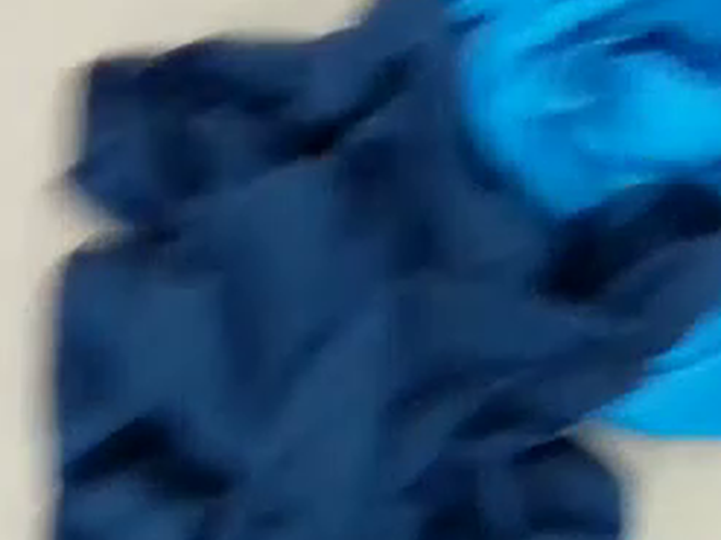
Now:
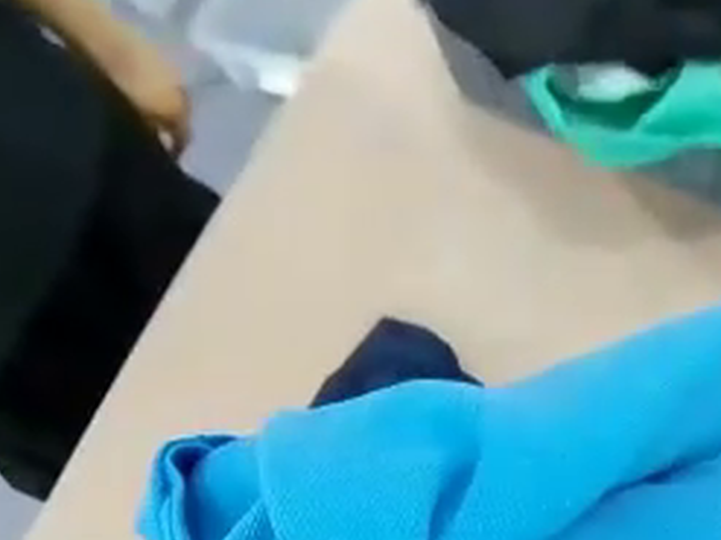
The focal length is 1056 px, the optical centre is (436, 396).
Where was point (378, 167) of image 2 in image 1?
out of view
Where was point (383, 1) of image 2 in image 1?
out of view
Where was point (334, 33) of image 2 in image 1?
out of view
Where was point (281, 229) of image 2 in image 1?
out of view
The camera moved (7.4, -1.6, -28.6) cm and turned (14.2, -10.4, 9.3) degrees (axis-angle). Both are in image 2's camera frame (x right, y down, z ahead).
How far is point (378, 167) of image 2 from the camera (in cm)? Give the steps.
Same point in image 1: out of view, so can't triangulate
Depth by eye ≈ 77.7 cm
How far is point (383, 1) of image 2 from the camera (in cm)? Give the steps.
Same point in image 1: out of view, so can't triangulate
Depth by eye ≈ 81.5 cm
